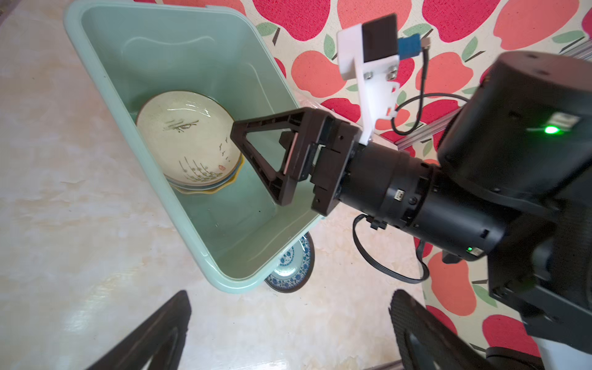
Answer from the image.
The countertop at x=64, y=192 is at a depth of 12.3 inches.
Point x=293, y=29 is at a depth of 20.8 inches.
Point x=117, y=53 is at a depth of 11.4 inches.
